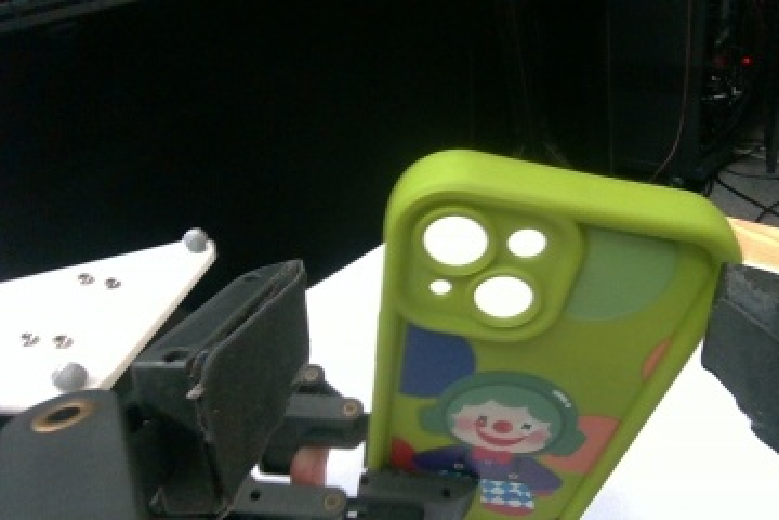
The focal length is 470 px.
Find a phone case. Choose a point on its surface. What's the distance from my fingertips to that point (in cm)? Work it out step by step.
Where the fingertips would meet: pixel (495, 286), depth ~ 11.2 cm
Phone case: pixel (552, 271), depth ~ 9.5 cm
Forward = object depth - fingertip depth = 9.5 - 11.2 = -1.7 cm
Right of the fingertips ~ 1.0 cm
Down from the fingertips ~ -0.4 cm
Total distance = sqrt(forward**2 + right**2 + down**2) = sqrt((-1.7)**2 + 1.0**2 + (-0.4)**2) = 2.0 cm
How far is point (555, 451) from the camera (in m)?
0.14
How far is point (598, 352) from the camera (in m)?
0.11
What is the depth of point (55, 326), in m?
0.11
